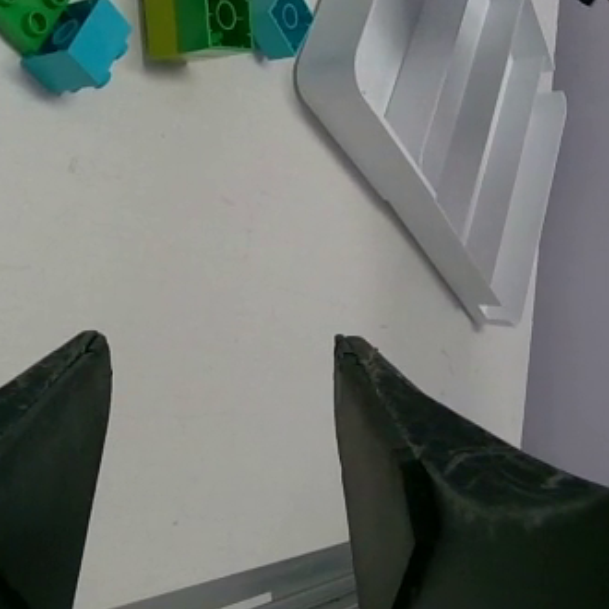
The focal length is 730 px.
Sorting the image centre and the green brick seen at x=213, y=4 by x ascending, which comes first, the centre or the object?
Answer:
the object
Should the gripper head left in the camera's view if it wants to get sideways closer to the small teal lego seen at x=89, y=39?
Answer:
yes
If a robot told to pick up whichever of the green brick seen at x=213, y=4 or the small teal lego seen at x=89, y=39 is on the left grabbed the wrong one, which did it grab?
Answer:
the green brick
